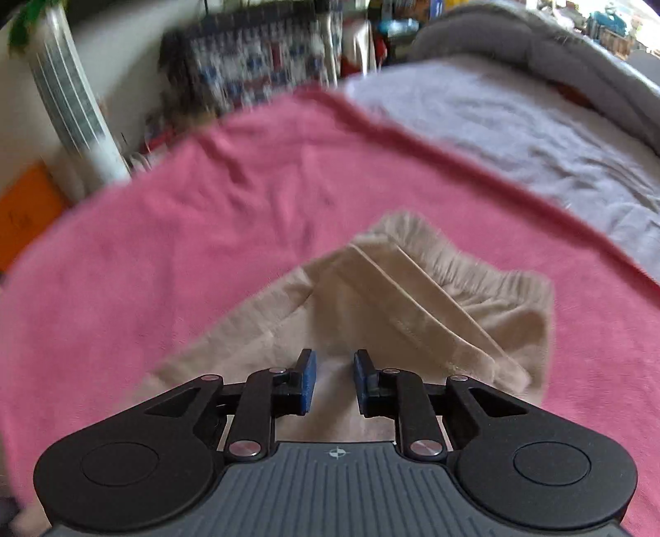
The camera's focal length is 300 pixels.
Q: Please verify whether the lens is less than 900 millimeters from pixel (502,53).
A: yes
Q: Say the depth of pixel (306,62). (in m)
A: Close to 1.093 meters.
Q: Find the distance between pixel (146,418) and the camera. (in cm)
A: It's roughly 6.0 centimeters from the lens.
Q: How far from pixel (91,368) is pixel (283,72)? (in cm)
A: Roughly 130.9 centimeters in a straight line.
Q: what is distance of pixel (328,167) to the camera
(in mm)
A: Estimated at 297 millimeters.
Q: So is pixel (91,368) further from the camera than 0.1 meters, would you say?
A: yes
